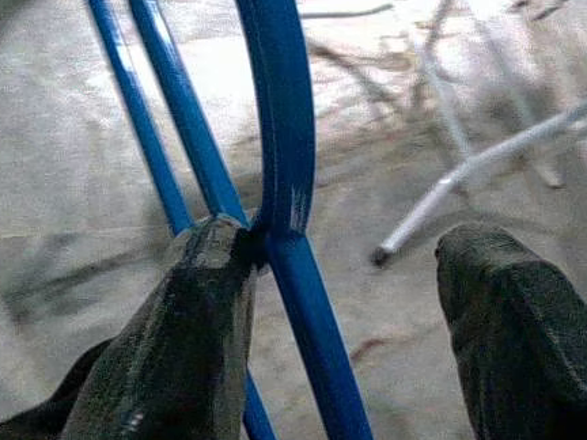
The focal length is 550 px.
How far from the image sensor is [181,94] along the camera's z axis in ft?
0.663

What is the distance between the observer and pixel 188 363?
62mm

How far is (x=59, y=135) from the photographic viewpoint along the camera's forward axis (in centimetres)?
77.5

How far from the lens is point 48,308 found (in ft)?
2.324

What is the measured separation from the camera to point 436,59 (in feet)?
3.872

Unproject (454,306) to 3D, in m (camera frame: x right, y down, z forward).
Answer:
(0.028, 0.015, 0.094)

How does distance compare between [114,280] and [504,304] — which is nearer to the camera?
[504,304]

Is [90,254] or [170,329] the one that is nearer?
[170,329]

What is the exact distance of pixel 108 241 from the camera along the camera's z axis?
764 millimetres

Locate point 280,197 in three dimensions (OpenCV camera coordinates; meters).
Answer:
(-0.002, -0.004, 0.106)

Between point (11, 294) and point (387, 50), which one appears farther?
point (387, 50)

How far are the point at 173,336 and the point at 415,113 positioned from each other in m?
1.094

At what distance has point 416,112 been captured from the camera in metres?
1.107

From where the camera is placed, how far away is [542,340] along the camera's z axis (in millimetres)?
63

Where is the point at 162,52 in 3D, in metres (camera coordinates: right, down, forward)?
(-0.049, -0.063, 0.211)

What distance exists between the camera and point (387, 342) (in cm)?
92.3

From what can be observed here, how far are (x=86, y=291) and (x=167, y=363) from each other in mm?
724

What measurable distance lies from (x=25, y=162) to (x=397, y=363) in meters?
0.642

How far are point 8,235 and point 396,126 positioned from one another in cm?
69.5

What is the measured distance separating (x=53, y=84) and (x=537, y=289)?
835mm

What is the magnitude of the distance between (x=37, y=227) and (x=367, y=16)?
2.453ft

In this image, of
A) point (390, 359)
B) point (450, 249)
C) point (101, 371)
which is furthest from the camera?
point (390, 359)

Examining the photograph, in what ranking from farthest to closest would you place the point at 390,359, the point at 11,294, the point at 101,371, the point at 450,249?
1. the point at 390,359
2. the point at 11,294
3. the point at 450,249
4. the point at 101,371
